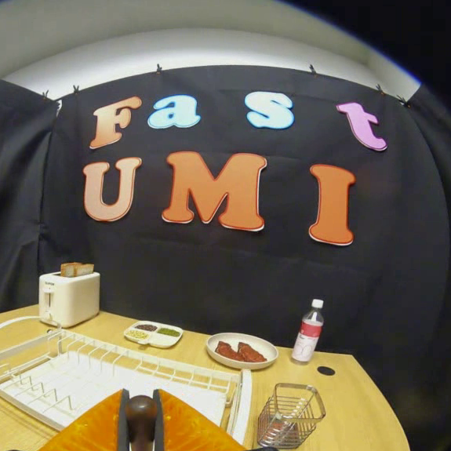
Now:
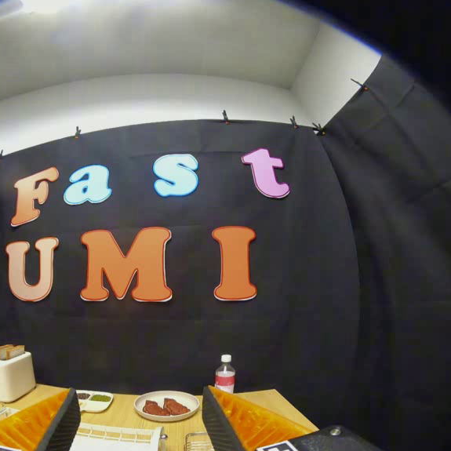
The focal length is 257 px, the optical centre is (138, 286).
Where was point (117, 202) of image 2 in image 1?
[206, 128]
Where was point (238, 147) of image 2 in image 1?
[331, 96]
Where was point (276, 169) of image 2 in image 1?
[371, 124]
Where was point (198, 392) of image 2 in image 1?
[278, 341]
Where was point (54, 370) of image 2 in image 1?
[122, 298]
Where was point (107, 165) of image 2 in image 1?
[195, 96]
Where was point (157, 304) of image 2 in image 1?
[246, 234]
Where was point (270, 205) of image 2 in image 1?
[368, 156]
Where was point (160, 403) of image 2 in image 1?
[234, 347]
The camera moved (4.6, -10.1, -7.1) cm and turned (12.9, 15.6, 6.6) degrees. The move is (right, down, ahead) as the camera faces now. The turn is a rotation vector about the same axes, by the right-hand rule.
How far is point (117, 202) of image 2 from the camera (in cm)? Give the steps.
Match in image 1: (206, 128)
Lens distortion: too large to triangulate
Depth ≈ 95.9 cm
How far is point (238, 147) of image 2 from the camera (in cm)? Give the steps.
Match in image 1: (331, 96)
Lens distortion: too large to triangulate
Depth ≈ 89.6 cm
